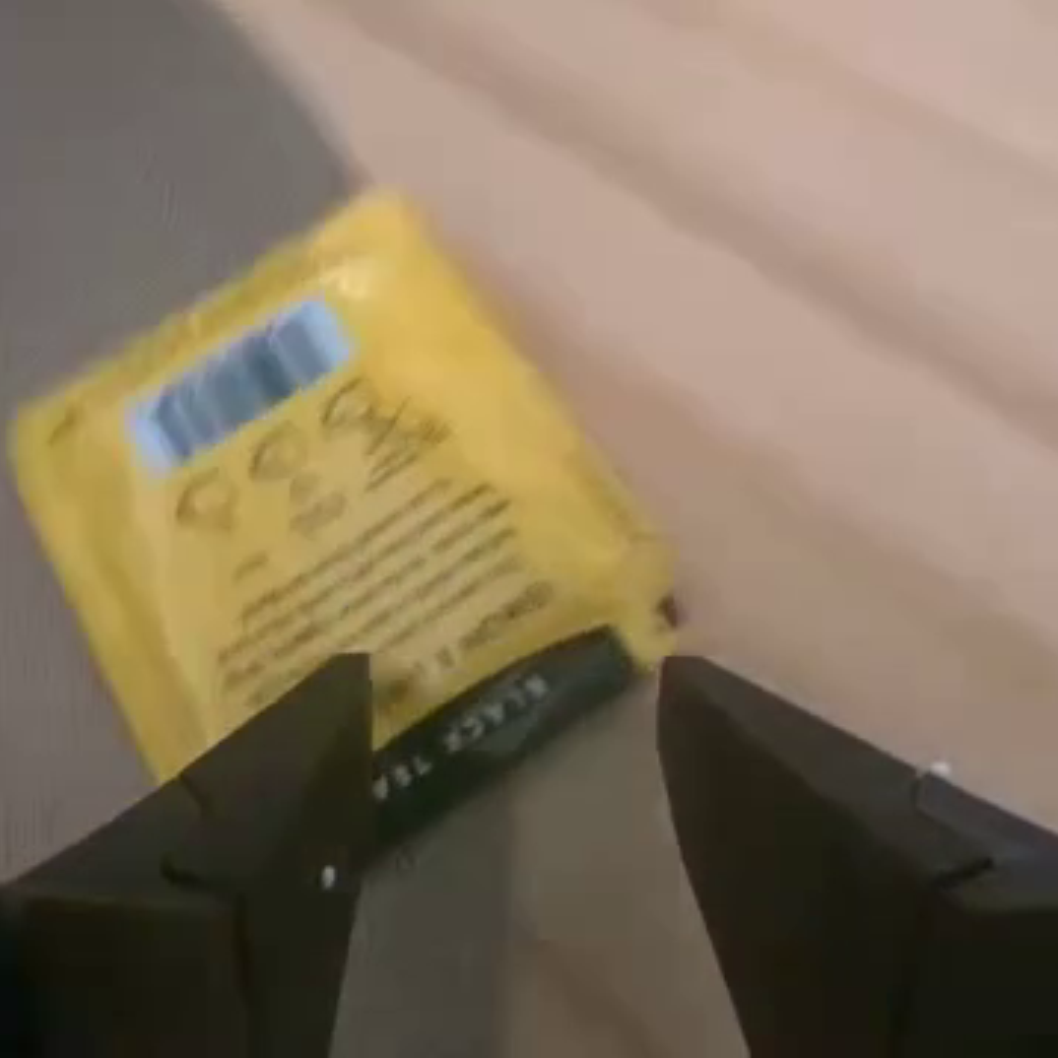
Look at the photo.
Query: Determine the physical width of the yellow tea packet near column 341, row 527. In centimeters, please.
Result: 6.7 cm.
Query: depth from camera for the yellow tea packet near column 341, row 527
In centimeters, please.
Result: 12.0 cm.
